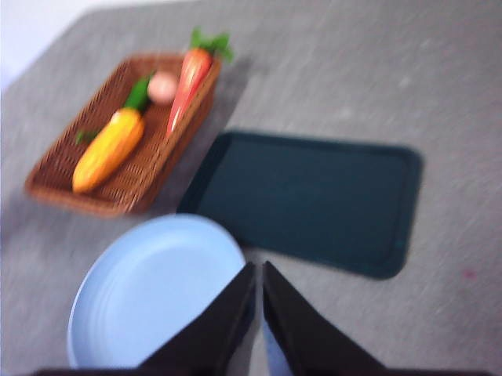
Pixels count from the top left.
**The arm must reach the yellow-orange corn, starting from the red-orange carrot; which direction across the image is that, left or right?**
Left

**Would it be wrong to say the gripper is to the right of the yellow-orange corn in the wrist camera image?**
No

**Seen from the camera, to align the gripper with the red-orange carrot, should I move the red-orange carrot left or right?**
Right

